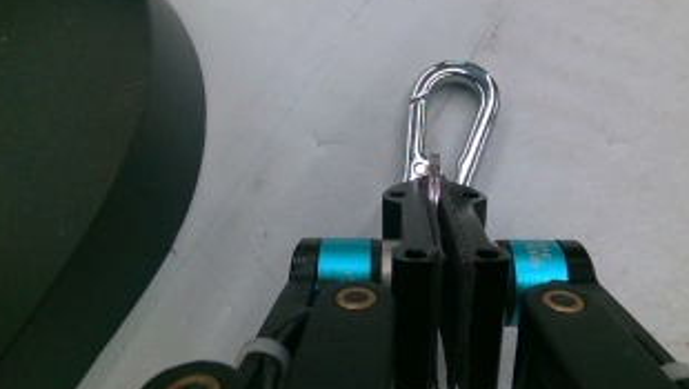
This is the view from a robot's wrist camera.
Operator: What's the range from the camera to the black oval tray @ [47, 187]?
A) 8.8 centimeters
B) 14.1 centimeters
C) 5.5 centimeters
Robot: B
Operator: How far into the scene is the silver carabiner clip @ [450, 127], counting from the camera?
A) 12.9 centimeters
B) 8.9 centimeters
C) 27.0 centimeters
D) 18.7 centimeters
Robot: A
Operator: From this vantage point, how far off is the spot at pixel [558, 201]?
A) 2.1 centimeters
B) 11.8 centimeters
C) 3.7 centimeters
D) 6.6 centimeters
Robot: B
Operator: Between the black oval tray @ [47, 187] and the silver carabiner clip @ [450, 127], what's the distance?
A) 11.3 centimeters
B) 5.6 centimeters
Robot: A
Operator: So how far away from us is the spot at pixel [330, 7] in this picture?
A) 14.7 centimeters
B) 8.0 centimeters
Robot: A
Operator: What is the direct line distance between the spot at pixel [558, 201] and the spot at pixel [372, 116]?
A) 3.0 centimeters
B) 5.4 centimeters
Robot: B
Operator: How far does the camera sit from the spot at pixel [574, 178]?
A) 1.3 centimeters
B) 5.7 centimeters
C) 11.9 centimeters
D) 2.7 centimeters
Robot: C
